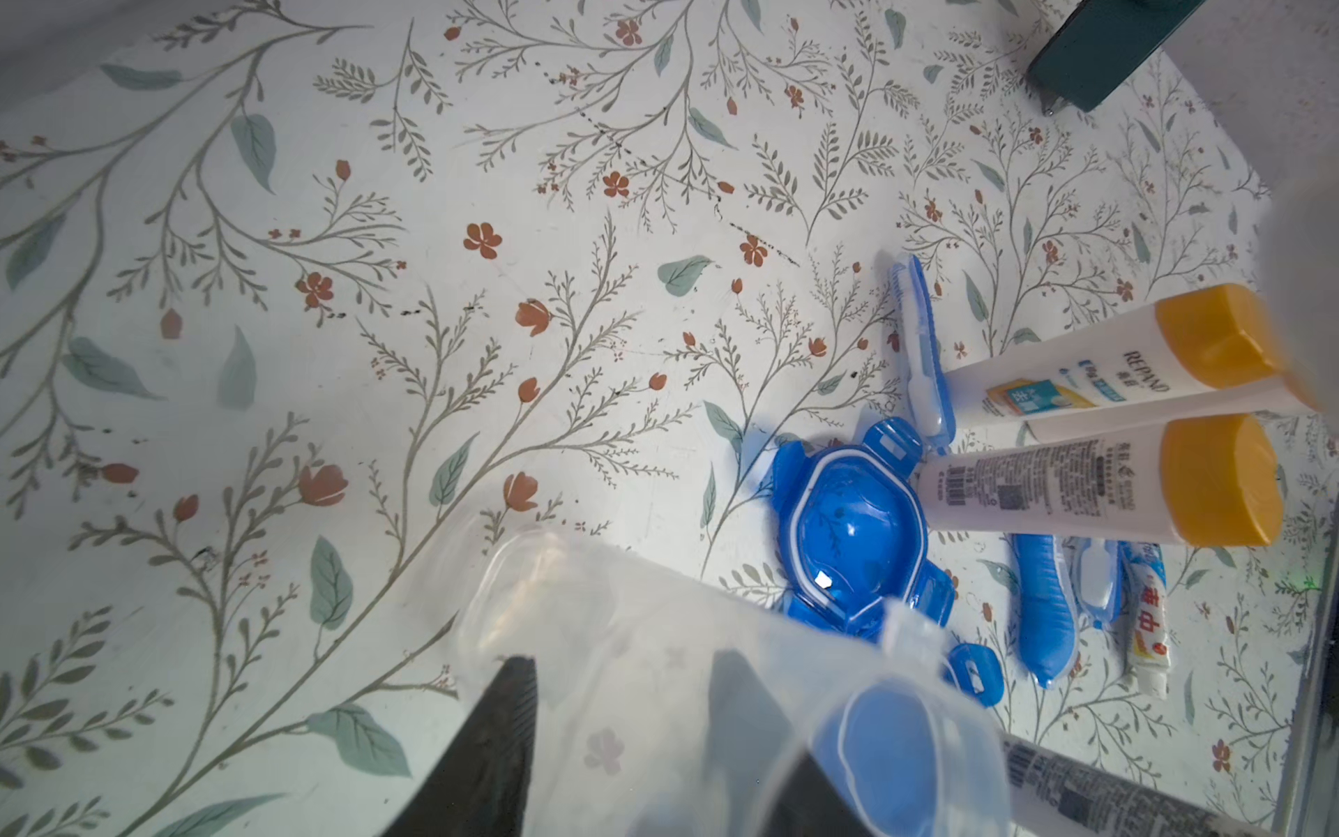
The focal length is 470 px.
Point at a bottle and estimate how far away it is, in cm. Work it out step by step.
Position in the image: (1127, 350)
Opposite edges: (1105, 320), (1122, 403)
Span in pixels = √((1122 − 1105)² + (403 − 320)²) = 85 px
True span ≈ 3.5 cm
Depth = focal length × true span / span in pixels = 470 × 3.5 / 85 = 19.4 cm
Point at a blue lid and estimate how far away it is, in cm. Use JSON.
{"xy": [844, 501], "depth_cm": 23.1}
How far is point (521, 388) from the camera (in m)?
0.201
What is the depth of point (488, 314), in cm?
20.2
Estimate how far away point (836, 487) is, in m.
0.231
